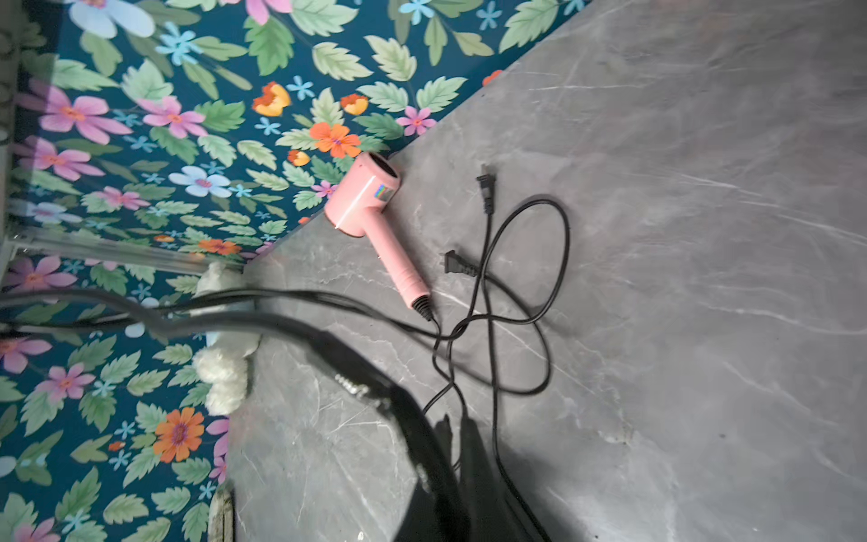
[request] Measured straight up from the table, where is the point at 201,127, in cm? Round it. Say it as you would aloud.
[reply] twenty-three centimetres
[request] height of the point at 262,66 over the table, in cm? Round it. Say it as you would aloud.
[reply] twenty-one centimetres
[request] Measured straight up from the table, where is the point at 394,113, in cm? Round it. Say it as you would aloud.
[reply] five centimetres
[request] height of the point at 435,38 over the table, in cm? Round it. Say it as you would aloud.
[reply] nine centimetres
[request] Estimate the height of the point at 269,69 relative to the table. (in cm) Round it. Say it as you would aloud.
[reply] twenty centimetres
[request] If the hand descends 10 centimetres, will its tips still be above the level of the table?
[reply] yes
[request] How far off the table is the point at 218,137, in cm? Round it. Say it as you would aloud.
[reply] twenty-one centimetres
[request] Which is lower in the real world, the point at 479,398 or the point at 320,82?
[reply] the point at 479,398
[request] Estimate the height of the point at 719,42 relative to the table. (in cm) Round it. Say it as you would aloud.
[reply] zero centimetres
